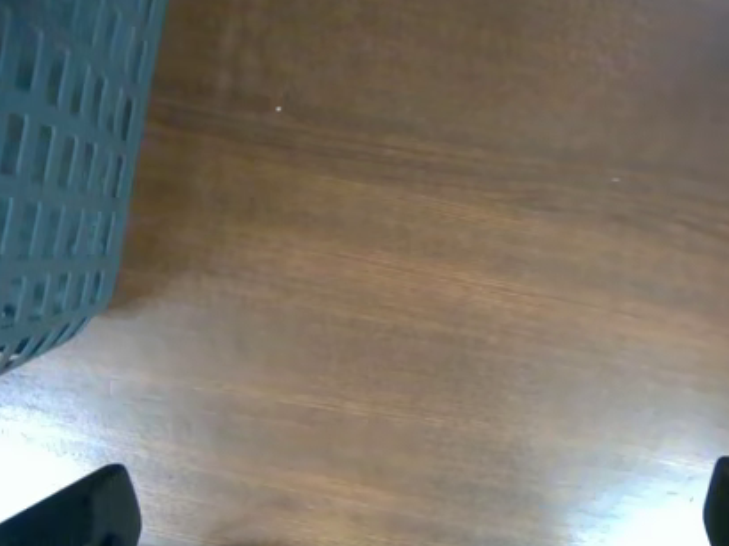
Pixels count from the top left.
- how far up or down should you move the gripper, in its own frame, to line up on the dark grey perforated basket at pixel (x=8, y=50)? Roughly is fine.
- up: 57 mm
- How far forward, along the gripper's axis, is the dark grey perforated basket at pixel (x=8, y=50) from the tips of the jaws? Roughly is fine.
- about 177 mm
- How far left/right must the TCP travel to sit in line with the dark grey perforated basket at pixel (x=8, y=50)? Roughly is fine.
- left: 168 mm
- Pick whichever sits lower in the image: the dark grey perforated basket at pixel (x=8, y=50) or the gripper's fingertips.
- the gripper's fingertips
